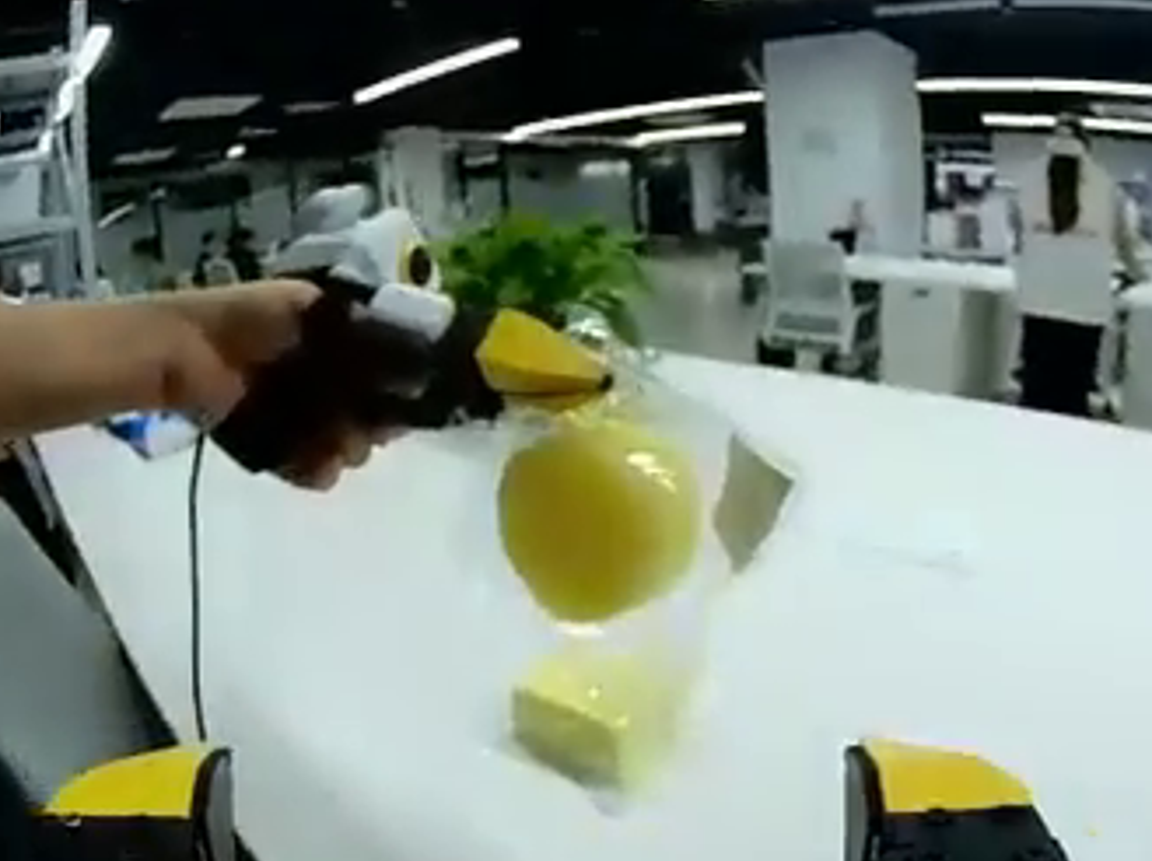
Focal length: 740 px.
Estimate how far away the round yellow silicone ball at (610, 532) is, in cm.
28.2
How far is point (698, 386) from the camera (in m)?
1.27
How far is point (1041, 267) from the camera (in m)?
2.19
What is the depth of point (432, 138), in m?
5.40
